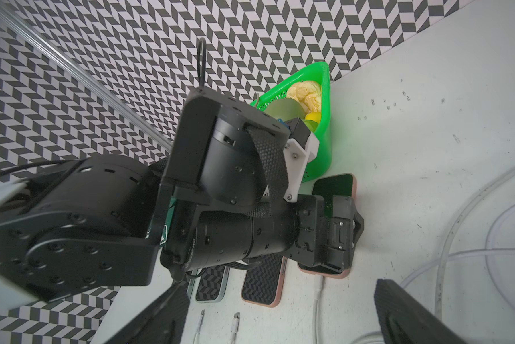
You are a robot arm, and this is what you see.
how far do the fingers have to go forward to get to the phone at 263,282 12.8 centimeters along the approach axis.
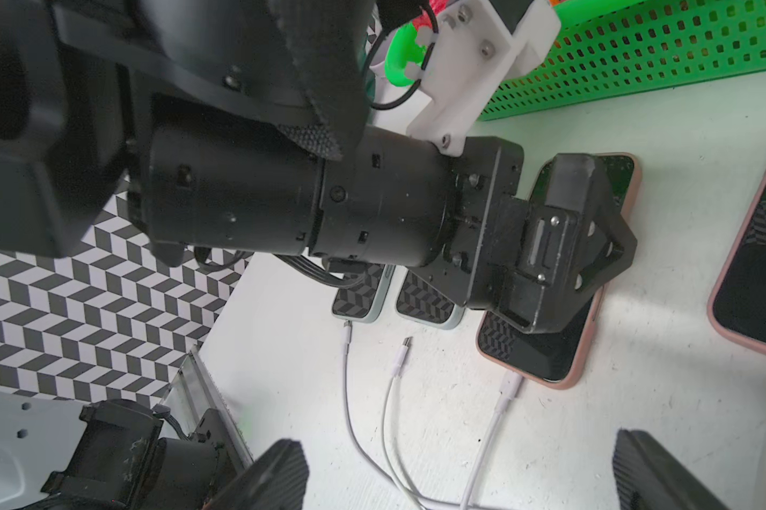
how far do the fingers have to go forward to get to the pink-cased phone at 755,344 5.9 centimeters along the approach axis.
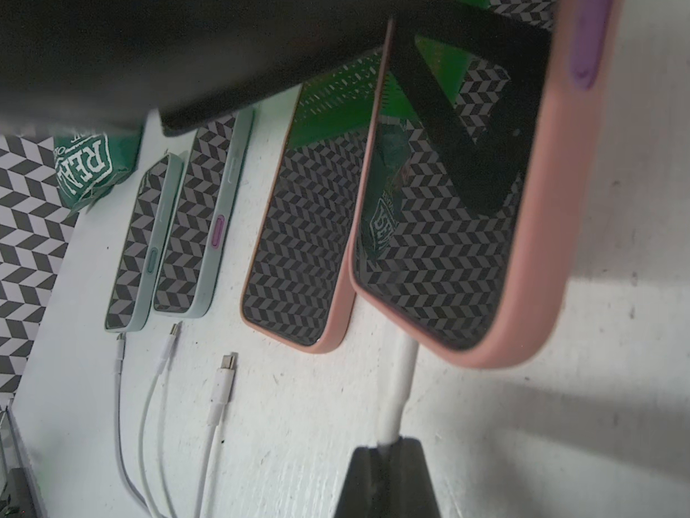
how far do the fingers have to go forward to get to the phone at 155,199 20.4 centimeters along the approach axis.
